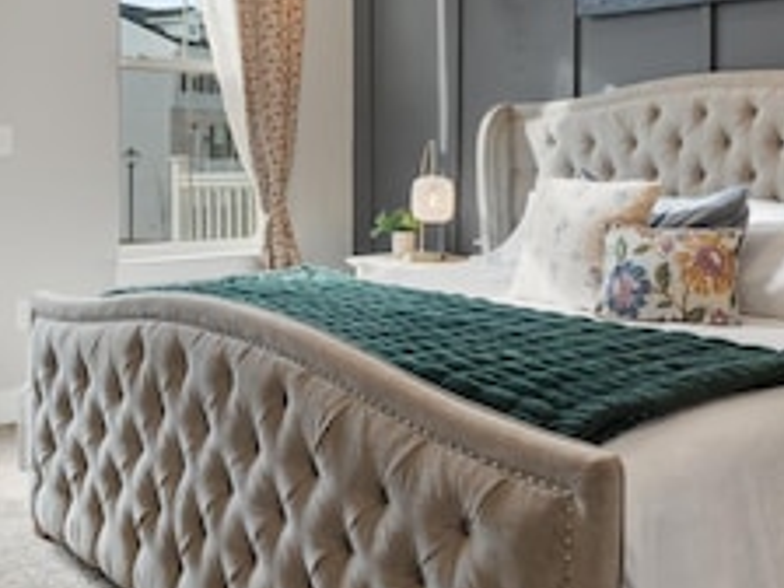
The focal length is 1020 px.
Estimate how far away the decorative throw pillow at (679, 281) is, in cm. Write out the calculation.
Endpoints: (602, 277), (739, 277)
True size ≈ 38.4 cm
Size in pixels = 739 − 602 = 137 px
Distance from the camera = focal length × true size / size in pixels = 1020 × 38.4 / 137 = 285.9 cm
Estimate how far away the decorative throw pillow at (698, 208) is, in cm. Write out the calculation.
Endpoints: (653, 207), (749, 207)
True size ≈ 29.5 cm
Size in pixels = 749 − 653 = 96 px
Distance from the camera = focal length × true size / size in pixels = 1020 × 29.5 / 96 = 313.4 cm
